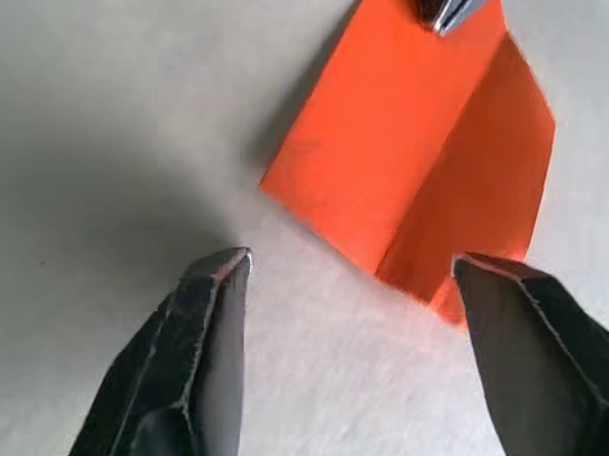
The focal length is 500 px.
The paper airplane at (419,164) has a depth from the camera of 14.1 cm.
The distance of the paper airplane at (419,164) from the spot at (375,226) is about 2.5 cm.
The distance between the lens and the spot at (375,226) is 13.0 cm.
